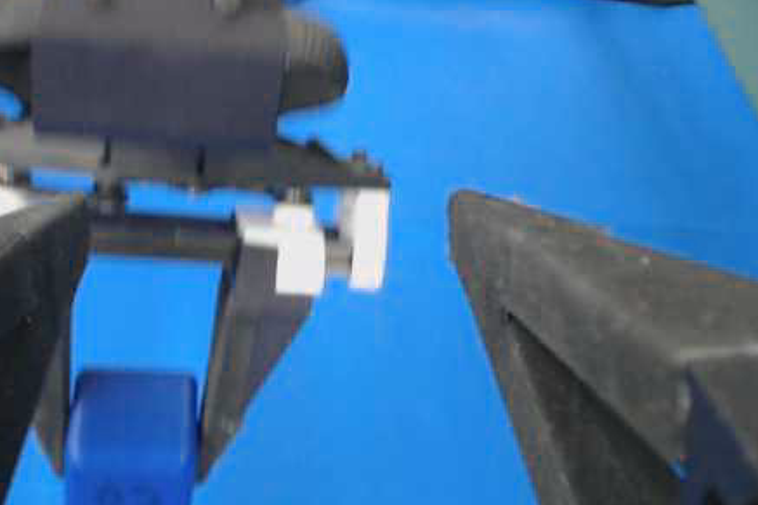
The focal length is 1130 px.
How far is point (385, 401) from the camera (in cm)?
50.3
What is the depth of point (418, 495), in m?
0.465
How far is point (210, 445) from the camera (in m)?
0.285
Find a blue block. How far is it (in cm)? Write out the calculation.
Location: (108, 491)
Edge pixels: (66, 447), (196, 450)
Span in pixels = sqrt((196 - 66)**2 + (450 - 447)**2) = 130 px
Real span ~ 3.1 cm
Distance = focal length * real span / span in pixels = 1130 * 3.1 / 130 = 26.9 cm
